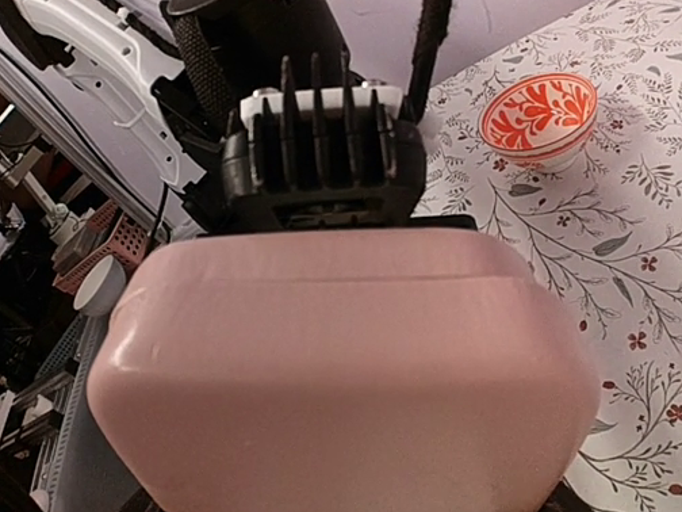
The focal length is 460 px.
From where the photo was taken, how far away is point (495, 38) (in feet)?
2.10

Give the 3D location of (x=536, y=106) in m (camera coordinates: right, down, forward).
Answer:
(0.193, -0.147, 0.411)

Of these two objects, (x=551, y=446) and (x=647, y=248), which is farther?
(x=647, y=248)

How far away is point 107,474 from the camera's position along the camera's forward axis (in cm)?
48.7

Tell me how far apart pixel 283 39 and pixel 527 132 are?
335 millimetres

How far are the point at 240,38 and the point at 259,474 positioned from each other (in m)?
0.14

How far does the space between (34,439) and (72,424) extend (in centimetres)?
15.4

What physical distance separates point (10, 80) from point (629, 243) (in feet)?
2.80

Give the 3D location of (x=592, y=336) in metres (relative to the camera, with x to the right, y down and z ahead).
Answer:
(0.171, 0.055, 0.280)

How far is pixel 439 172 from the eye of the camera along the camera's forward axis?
489 millimetres

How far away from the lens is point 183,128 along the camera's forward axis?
0.24m

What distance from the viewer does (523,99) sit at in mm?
413

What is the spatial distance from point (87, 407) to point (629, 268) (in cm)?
72.8

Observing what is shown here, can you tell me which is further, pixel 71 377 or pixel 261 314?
pixel 71 377

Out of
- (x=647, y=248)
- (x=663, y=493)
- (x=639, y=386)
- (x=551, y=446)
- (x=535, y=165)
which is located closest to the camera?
(x=551, y=446)

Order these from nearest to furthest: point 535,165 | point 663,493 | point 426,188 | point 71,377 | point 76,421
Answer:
point 663,493 < point 535,165 < point 426,188 < point 76,421 < point 71,377

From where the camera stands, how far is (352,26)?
0.62 meters

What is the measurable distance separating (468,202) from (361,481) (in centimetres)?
39.5

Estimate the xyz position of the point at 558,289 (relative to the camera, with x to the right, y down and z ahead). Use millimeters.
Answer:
(162, 25, 319)

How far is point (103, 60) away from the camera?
25.5cm

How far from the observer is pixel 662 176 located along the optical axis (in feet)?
1.03

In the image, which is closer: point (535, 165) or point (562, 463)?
point (562, 463)

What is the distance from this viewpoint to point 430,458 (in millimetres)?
62
